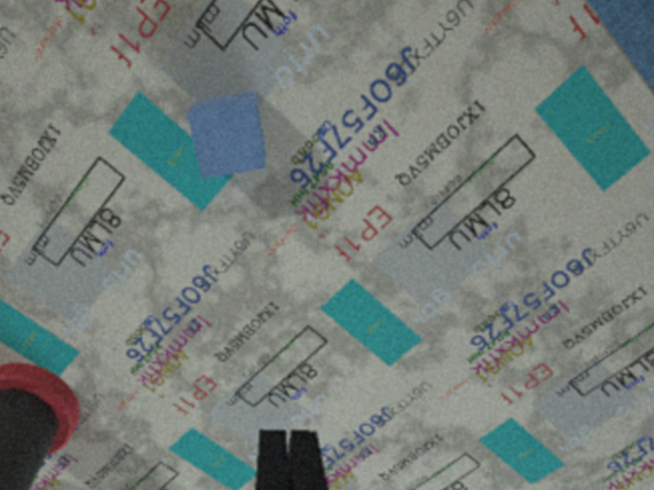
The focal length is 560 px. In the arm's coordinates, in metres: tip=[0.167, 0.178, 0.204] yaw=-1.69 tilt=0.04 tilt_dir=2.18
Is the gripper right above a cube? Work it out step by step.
Cube: pixel (227, 135)
Spot straight below the gripper: (282, 175)
Error right in the picture ≈ -0.035 m
Error up in the picture ≈ 0.034 m
Picture right, in the arm's axes = (cos(yaw), sin(yaw)) = (cos(-1.69), sin(-1.69)) = (-0.119, -0.993)
Picture up, in the arm's axes = (-sin(yaw), cos(yaw)) = (0.993, -0.119)
Move = error right × picture right + error up × picture up = -0.035 × (-0.119, -0.993) + 0.034 × (0.993, -0.119) = (0.038, 0.031) m
Target = tip + move = (0.167, 0.178) + (0.038, 0.031) = (0.205, 0.209) m
Length of the move = √(0.038² + 0.031²) = 0.049 m
Lined up (within 0.02 m)? 0.049 ≥ 0.02, so no
